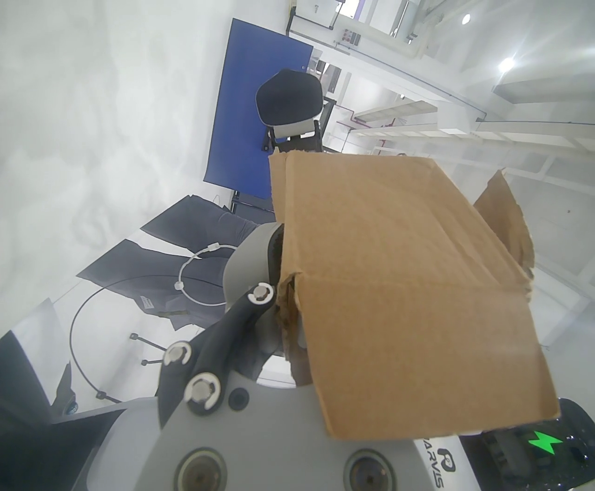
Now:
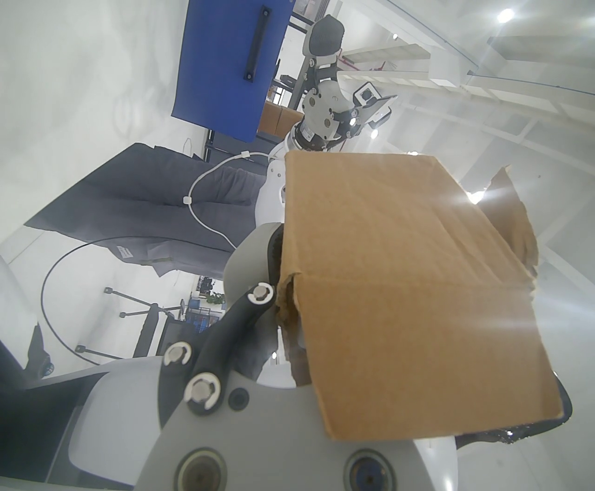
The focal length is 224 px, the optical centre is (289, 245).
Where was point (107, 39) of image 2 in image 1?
[157, 132]
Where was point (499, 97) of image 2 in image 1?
[512, 139]
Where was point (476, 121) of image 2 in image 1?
[492, 163]
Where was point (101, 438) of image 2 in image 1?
[117, 471]
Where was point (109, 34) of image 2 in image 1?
[159, 128]
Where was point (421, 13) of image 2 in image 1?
[424, 74]
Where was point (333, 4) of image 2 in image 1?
[343, 77]
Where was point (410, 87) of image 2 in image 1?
[421, 138]
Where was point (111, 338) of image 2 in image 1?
[132, 385]
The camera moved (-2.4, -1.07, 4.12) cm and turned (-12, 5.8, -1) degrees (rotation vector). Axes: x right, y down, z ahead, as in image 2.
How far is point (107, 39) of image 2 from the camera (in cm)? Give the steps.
Same point in image 1: (157, 132)
Lens distortion: too large to triangulate
Estimated depth ≈ 19.8 cm
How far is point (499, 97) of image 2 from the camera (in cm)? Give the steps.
Same point in image 1: (512, 139)
Lens distortion: too large to triangulate
Estimated depth ≈ 443.1 cm
